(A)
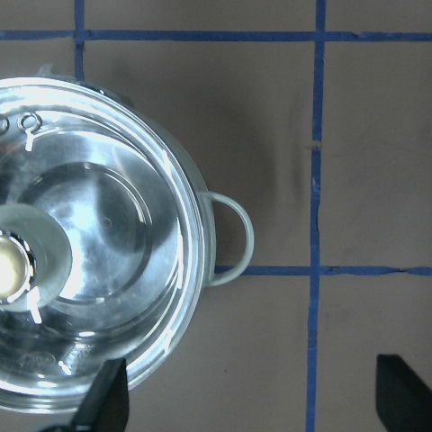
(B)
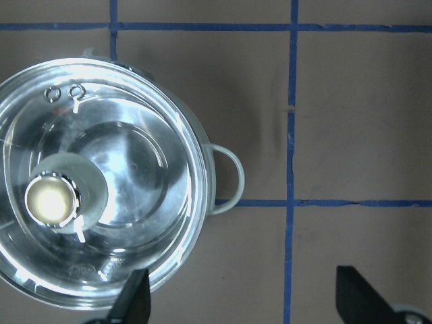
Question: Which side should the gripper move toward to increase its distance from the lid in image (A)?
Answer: right

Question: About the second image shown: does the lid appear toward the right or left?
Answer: left

